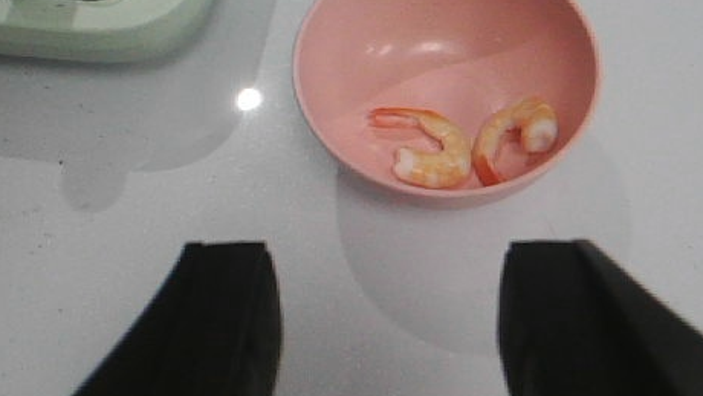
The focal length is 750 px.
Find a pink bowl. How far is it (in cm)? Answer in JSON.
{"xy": [456, 29], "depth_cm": 37.9}
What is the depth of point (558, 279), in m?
0.10
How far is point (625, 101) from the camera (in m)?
0.38
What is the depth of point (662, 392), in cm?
7.6
